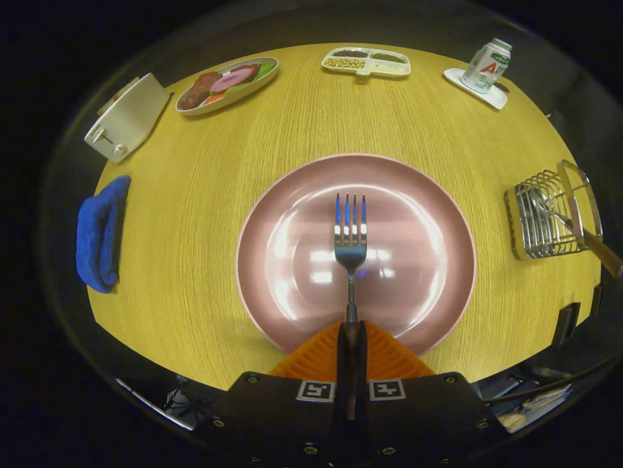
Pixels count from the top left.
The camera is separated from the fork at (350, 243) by 153 millimetres.
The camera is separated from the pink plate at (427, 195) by 160 millimetres.
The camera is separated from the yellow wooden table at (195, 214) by 199 millimetres.
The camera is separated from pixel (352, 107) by 213 millimetres.
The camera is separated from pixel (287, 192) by 167 millimetres.
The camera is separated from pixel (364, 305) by 154 millimetres.
